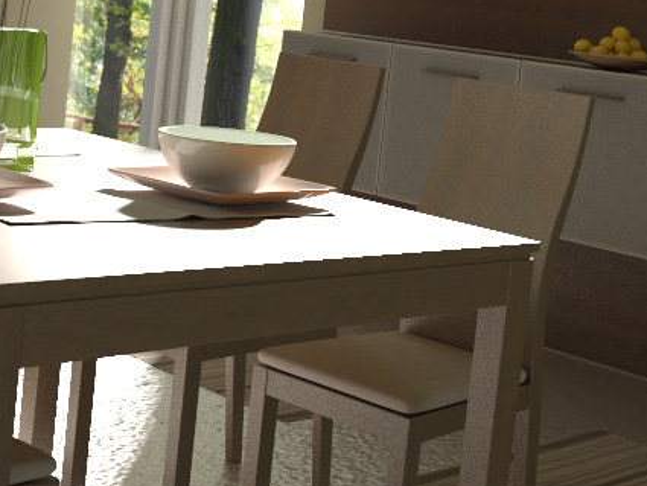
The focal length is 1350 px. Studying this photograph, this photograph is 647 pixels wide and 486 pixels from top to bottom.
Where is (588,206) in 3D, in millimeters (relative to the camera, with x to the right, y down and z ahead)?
(855, -115, 4317)

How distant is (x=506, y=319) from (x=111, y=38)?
456 centimetres

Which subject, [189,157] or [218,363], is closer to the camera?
[189,157]

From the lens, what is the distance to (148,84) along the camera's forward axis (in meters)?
6.63

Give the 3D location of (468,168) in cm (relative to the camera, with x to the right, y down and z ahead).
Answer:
(30, -16, 283)

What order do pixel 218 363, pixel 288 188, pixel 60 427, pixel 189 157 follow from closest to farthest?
pixel 189 157 → pixel 288 188 → pixel 60 427 → pixel 218 363

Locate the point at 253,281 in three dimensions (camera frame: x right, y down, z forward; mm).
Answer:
(-91, 49, 1822)

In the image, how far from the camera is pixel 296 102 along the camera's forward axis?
3.24 meters

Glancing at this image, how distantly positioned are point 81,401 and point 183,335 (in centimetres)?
142

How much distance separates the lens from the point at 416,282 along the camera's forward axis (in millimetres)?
2037

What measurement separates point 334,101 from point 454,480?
1.01 metres

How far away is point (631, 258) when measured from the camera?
4609mm

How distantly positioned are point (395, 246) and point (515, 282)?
0.26 meters

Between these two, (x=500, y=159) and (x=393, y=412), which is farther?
(x=500, y=159)

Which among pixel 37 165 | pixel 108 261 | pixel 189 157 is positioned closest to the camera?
pixel 108 261

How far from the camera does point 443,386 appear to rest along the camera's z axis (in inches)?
98.1

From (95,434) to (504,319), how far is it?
5.43ft

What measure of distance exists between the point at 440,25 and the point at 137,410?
2142 millimetres

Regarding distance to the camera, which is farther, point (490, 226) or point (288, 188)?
point (490, 226)

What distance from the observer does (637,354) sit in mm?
4614

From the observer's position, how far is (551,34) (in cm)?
481

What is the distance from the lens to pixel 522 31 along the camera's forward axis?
16.1 ft

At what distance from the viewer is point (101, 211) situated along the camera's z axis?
2086 mm
